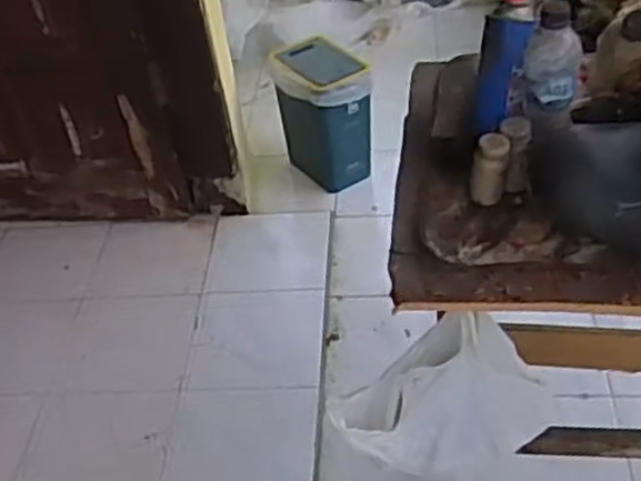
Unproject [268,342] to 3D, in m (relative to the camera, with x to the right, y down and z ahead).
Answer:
(-0.121, 0.235, 1.926)

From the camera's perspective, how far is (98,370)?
1.868 m

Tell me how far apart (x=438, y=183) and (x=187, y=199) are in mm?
1241

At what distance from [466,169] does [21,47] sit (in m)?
1.374

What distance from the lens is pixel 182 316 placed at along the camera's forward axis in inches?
76.70

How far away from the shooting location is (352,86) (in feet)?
6.921

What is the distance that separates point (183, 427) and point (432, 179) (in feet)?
2.926

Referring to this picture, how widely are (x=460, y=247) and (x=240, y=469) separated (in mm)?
842

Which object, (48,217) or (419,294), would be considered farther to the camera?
(48,217)

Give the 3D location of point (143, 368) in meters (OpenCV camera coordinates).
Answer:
(-0.391, 0.283, 1.845)

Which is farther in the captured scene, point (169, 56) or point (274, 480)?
point (169, 56)

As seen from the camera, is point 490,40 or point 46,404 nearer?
point 490,40

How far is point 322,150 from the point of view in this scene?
2.248 meters

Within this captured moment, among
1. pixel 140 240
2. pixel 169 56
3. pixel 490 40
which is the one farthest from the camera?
pixel 140 240

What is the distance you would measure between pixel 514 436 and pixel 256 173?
4.304 feet

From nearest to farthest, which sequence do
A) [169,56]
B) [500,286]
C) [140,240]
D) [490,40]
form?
[500,286]
[490,40]
[169,56]
[140,240]

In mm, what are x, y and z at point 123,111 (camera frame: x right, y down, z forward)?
(-488, -319, 2080)

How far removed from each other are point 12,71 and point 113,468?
102.3 centimetres

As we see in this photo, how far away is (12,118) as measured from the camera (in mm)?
2155

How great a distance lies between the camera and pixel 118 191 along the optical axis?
2.187 m

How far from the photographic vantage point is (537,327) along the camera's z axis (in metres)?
1.641

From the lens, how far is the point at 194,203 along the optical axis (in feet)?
7.290

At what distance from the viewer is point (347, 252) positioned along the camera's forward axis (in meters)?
2.191
